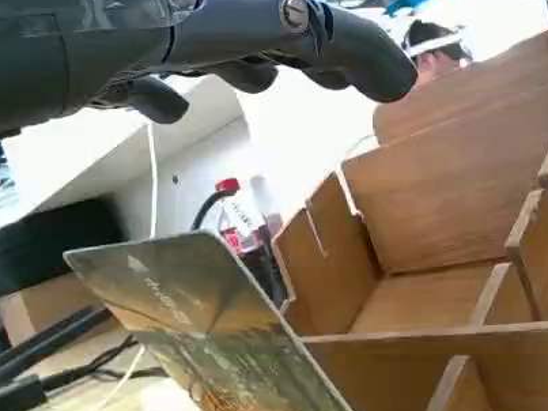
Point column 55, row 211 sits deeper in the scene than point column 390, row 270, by 28 inches.
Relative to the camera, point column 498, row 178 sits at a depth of 7 inches.
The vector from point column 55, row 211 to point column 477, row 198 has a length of 34 inches.
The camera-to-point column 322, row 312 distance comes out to 8 inches.
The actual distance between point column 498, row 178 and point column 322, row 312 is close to 3 inches.
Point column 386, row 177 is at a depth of 8 inches.
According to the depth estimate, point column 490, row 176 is 7 inches from the camera.
